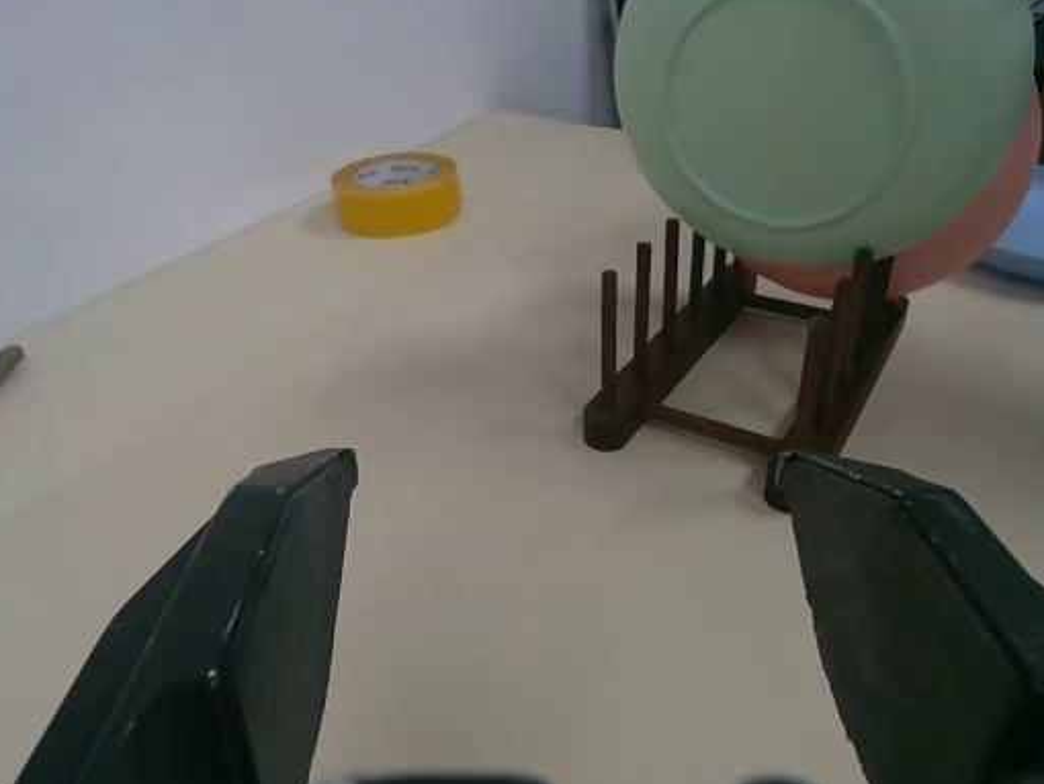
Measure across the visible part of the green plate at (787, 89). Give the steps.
Actual span ≈ 16.3 cm
Edge pixels: (617, 89), (1028, 89)
Span in pixels = 1028 − 617 = 411 px
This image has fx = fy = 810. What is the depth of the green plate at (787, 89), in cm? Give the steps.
Depth = focal length × actual span ÷ span in pixels = 810 × 16.3 ÷ 411 = 32.1 cm
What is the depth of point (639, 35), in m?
0.351
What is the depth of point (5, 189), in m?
0.512
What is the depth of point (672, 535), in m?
0.351
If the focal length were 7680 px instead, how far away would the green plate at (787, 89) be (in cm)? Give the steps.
Depth = focal length × actual span ÷ span in pixels = 7680 × 16.3 ÷ 411 = 304.6 cm
